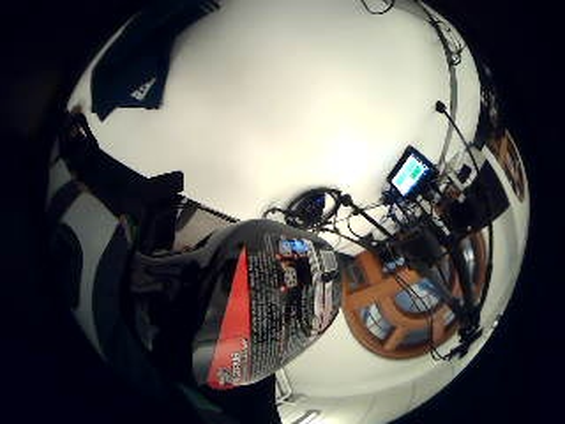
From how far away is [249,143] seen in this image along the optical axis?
0.177m

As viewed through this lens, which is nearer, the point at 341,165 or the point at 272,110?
the point at 272,110

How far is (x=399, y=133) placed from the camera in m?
0.208

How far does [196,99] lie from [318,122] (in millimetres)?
167

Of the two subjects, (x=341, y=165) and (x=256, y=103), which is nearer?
(x=256, y=103)

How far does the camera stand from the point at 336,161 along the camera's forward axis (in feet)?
0.793

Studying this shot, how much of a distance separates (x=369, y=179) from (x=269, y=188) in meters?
0.250

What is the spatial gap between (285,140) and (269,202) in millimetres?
133

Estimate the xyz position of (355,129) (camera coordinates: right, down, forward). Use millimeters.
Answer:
(120, -129, 196)

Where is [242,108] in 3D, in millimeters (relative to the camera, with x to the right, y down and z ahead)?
(-54, -118, 137)

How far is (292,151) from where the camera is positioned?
0.204 meters

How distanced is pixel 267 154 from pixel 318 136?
3.37 inches

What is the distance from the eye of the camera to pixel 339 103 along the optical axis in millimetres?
154

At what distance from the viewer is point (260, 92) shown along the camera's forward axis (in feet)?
0.416

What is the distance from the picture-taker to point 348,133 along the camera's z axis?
0.200 m

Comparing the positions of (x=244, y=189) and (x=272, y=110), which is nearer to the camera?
(x=272, y=110)

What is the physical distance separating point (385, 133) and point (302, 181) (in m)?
0.201

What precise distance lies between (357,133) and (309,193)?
5.94 inches

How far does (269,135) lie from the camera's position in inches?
6.86

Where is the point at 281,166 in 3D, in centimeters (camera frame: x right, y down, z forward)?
(-0.9, -6.3, 22.2)

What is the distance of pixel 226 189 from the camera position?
0.231 meters
